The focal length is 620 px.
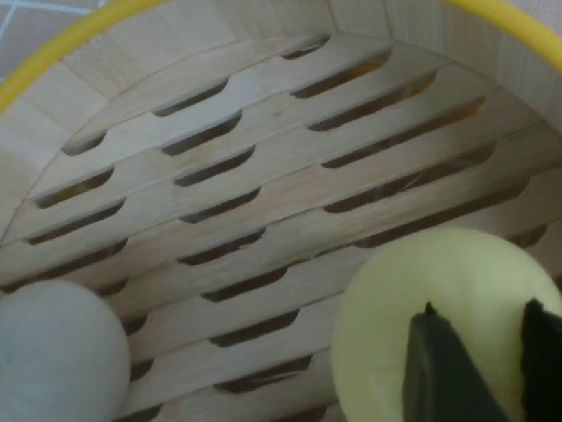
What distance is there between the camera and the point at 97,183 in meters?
0.220

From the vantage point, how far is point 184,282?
0.636ft

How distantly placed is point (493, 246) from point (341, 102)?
7.5 cm

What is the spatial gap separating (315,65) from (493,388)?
0.386 feet

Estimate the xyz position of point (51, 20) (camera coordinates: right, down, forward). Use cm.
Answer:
(-10.5, -8.7, 27.8)

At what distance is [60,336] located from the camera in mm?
169

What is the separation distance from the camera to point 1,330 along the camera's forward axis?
0.544ft

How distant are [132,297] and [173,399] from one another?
3.7cm

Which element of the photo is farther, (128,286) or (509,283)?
(128,286)

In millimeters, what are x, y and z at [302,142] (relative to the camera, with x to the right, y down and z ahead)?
(7, -21, 192)

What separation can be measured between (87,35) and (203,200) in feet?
0.207

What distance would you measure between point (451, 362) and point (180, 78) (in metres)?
0.147

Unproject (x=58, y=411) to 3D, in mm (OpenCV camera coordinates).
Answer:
(-60, 54, 164)

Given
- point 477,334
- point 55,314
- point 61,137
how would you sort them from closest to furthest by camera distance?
point 477,334 < point 55,314 < point 61,137

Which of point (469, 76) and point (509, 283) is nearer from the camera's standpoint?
point (509, 283)

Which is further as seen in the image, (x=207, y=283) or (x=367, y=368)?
(x=207, y=283)

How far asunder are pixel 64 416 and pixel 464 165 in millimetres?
133

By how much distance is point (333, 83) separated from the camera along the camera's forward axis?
0.674ft

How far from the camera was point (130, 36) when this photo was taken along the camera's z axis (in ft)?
0.643

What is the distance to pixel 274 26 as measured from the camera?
0.201m

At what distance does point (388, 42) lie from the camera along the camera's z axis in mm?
195

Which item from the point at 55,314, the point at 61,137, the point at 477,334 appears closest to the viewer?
the point at 477,334

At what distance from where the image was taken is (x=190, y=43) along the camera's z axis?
205 mm
